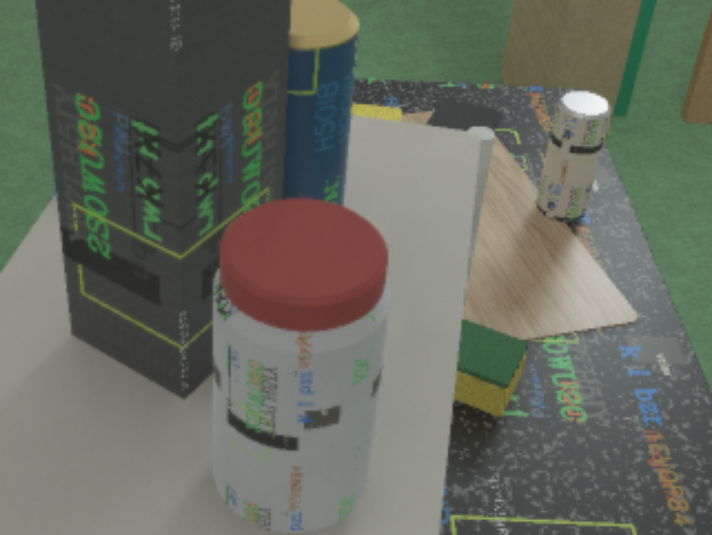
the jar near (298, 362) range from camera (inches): 13.4
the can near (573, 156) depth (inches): 41.2
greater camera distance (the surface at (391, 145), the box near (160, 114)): surface at (391, 145)
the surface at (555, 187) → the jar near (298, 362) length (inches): 30.7
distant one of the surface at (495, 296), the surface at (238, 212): surface at (495, 296)
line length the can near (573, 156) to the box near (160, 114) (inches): 29.4
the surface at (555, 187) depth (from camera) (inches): 42.4
